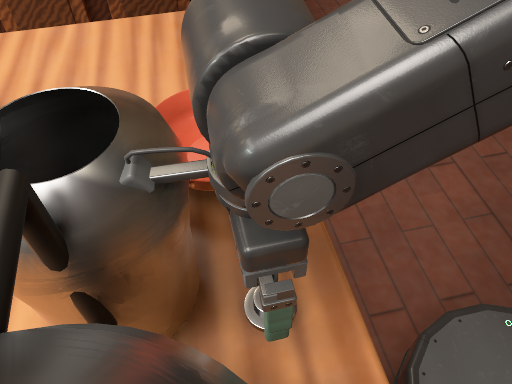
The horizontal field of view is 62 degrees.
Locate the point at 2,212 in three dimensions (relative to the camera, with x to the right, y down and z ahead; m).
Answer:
(-0.119, 0.010, 0.199)

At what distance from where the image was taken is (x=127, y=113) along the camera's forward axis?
309mm

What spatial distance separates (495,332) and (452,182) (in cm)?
82.7

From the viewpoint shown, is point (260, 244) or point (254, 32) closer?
point (254, 32)

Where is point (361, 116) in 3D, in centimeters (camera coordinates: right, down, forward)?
(3.7, -2.6, 14.9)

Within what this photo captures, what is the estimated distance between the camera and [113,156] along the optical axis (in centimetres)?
28.0

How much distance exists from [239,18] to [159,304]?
26.2 cm

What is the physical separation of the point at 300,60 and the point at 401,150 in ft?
0.174

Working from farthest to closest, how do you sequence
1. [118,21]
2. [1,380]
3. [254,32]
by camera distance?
[118,21]
[254,32]
[1,380]

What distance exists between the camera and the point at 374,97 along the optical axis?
0.146 m

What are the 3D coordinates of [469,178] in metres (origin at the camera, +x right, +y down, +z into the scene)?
(0.926, -0.059, 1.845)

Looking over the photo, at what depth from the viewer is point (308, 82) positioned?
0.158 meters

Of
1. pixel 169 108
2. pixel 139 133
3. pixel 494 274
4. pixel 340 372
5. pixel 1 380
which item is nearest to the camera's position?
pixel 1 380

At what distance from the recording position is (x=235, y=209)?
29.0cm

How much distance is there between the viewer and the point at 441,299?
4.863 feet

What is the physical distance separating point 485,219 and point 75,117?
5.610ft

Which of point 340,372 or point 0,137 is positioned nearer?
point 0,137

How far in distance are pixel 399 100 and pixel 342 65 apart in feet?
0.080

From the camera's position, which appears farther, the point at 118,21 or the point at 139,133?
the point at 118,21

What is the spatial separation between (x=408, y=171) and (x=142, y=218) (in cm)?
17.7

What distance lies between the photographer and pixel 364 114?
0.149 metres

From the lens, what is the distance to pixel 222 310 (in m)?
0.450

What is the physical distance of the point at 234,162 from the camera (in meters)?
0.162
